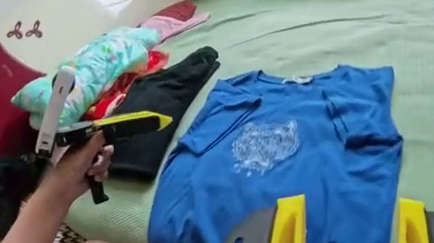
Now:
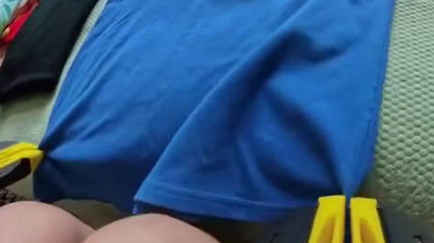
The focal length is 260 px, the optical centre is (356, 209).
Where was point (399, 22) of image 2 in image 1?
[406, 161]
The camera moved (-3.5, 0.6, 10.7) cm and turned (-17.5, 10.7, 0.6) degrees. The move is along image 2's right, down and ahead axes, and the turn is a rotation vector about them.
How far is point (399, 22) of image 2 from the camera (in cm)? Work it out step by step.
Match in image 1: (406, 161)
Lens distortion: too large to triangulate
Estimated depth ≈ 19.7 cm
